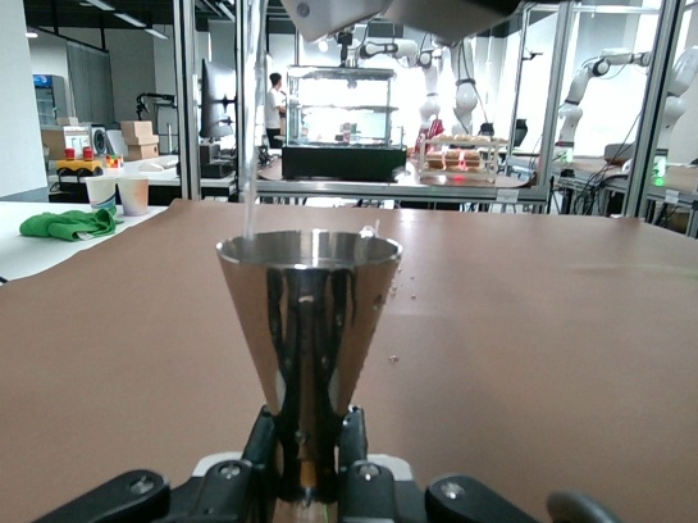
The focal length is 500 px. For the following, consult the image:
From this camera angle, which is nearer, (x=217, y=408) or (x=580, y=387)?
(x=217, y=408)

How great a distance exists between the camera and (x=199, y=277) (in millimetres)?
692

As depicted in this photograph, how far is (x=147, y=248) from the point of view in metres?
0.843

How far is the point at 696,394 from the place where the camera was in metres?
0.426

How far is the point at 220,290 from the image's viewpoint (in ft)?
2.105

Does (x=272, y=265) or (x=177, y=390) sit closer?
(x=272, y=265)

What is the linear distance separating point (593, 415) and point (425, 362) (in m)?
0.146

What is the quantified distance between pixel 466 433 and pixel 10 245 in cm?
85.8

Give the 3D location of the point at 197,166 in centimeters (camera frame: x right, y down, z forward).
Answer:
(-39.4, -24.9, 128.8)

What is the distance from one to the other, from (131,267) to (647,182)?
1242 millimetres

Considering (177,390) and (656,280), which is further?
(656,280)

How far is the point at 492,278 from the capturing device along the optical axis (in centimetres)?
73.7

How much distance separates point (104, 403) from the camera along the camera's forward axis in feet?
1.239

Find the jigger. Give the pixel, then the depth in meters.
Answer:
(308, 323), 0.113 meters

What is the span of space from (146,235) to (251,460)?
87.7 centimetres

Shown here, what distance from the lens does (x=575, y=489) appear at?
30.6cm

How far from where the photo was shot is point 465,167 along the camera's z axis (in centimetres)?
215.5

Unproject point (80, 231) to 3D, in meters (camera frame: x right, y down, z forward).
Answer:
(-0.507, -0.057, 0.923)
